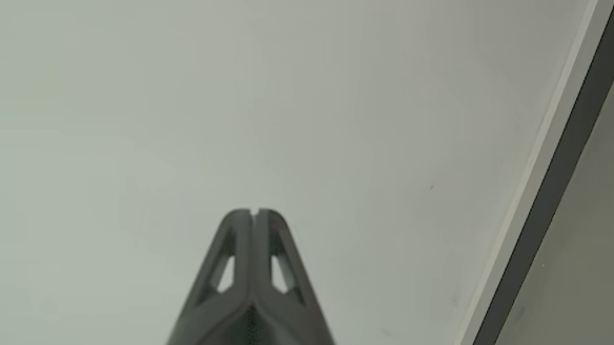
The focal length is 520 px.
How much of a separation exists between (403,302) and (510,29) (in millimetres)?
433

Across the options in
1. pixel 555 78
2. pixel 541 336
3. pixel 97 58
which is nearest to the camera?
pixel 97 58

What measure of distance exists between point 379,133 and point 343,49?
0.122 metres

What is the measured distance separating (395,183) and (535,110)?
20.0cm

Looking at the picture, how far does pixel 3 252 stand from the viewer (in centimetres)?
68.8

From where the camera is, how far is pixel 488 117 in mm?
693

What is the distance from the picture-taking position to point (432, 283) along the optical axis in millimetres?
819

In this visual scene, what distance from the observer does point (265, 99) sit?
2.097 ft

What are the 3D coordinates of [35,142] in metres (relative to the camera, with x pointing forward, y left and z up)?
(0.620, 0.341, 0.038)

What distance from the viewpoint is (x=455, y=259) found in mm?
802

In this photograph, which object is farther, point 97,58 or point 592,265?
point 592,265

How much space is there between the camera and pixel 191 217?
705 mm

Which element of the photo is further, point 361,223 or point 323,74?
point 361,223

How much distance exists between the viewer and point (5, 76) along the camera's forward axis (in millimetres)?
578

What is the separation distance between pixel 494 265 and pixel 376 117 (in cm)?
32.2

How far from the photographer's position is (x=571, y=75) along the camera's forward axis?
0.671 metres

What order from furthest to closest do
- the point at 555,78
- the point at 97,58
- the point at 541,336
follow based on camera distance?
1. the point at 541,336
2. the point at 555,78
3. the point at 97,58

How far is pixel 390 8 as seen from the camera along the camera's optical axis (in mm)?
608

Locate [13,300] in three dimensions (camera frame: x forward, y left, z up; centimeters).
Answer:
(72.9, 44.2, -19.2)

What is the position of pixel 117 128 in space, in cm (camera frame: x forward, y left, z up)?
(62.9, 23.8, 5.5)

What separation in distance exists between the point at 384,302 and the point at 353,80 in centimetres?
37.5

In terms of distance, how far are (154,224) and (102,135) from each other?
14.6 cm

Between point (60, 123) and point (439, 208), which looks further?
point (439, 208)
